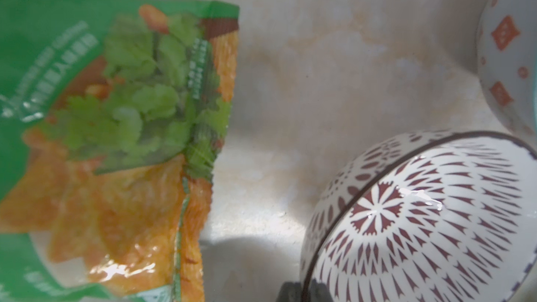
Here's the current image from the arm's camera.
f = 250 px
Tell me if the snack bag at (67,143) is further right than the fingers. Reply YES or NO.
NO

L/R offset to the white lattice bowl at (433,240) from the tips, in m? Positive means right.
+0.075

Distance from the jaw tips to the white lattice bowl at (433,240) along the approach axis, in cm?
3.7

